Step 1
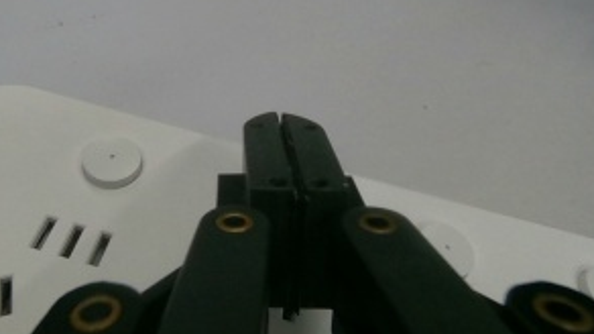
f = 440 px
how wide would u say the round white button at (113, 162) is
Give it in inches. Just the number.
0.6
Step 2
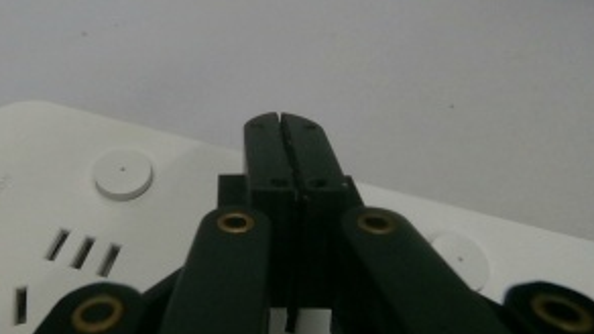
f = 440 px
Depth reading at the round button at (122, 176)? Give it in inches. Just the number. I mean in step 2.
4.3
